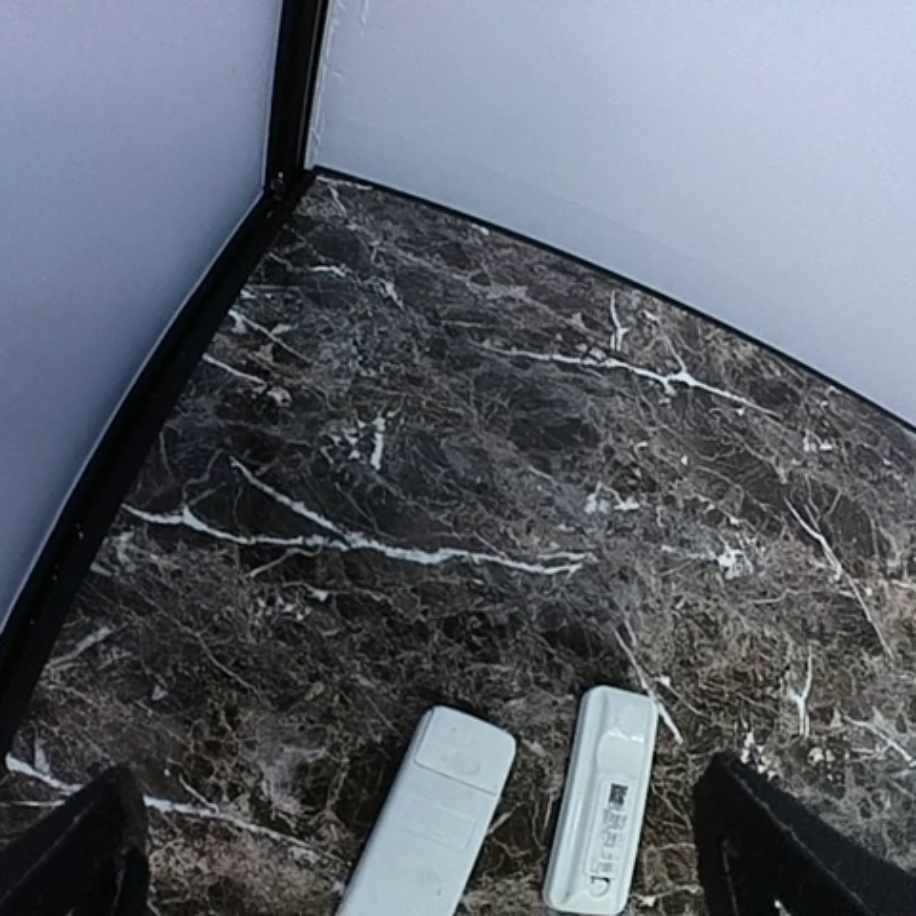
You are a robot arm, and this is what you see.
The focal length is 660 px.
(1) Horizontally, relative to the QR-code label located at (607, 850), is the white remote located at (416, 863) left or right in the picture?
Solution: left
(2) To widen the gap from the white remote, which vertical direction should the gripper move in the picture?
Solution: up
